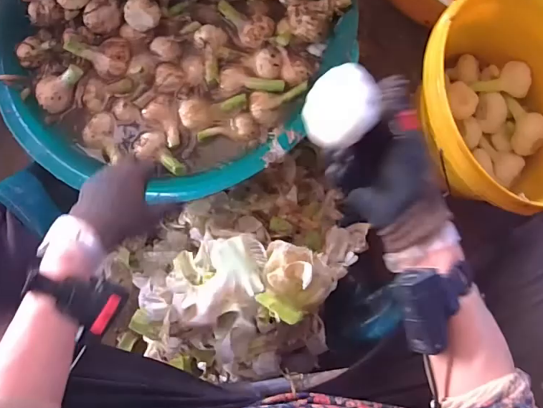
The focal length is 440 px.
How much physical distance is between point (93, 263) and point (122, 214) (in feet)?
0.172

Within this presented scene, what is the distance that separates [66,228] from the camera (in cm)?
36.1

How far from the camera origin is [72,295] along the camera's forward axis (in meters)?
0.347

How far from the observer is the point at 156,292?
0.571 meters

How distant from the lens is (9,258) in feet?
1.474

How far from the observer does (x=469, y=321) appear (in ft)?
1.099

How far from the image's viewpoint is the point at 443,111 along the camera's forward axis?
0.440 metres

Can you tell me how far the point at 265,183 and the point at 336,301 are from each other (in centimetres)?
19.6

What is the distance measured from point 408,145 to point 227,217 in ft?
1.003

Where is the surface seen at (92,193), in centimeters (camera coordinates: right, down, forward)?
(-16.9, -1.0, 39.6)

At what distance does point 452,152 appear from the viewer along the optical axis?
1.471 feet

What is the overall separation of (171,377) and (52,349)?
0.664 ft

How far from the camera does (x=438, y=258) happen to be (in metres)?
0.355

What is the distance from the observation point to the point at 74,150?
0.606 metres

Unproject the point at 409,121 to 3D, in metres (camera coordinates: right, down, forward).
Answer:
(0.119, -0.067, 0.359)

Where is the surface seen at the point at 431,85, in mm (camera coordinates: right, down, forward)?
(180, -124, 450)
